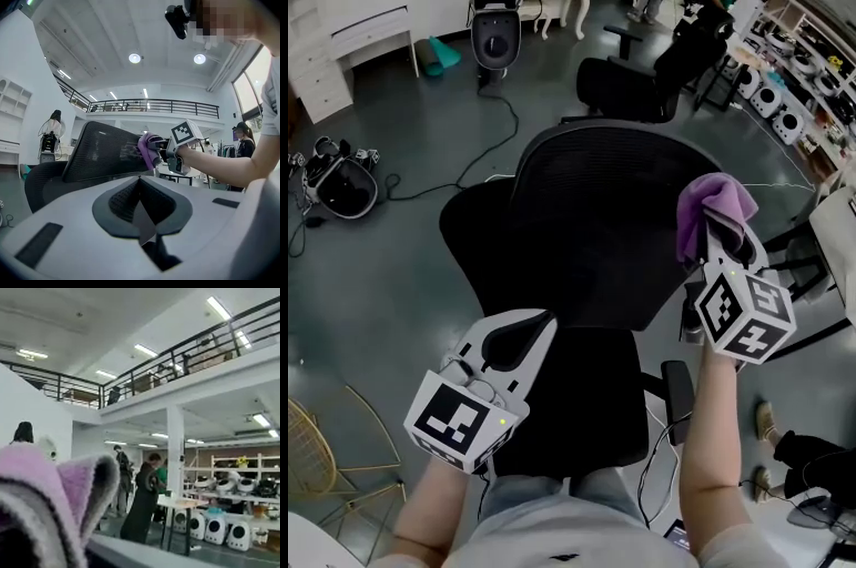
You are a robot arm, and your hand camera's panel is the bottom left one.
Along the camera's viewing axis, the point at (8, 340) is 5.61 m out.
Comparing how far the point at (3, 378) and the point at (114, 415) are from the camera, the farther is the point at (114, 415).
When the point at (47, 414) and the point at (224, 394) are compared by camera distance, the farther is the point at (224, 394).
